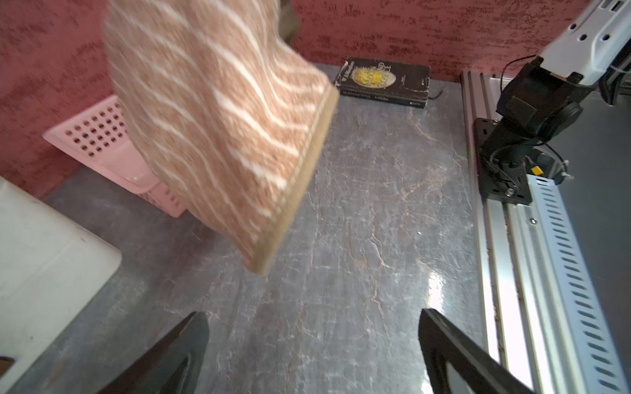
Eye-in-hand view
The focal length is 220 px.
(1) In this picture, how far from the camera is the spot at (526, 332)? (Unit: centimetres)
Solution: Seen from the camera, the spot at (526, 332) lies at a depth of 25.9 cm.
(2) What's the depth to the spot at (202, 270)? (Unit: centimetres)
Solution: Relative to the camera, the spot at (202, 270) sits at a depth of 31.1 cm.
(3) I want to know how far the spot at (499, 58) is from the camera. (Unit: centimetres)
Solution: The z-distance from the camera to the spot at (499, 58) is 55.8 cm.
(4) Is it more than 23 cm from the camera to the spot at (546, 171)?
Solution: yes
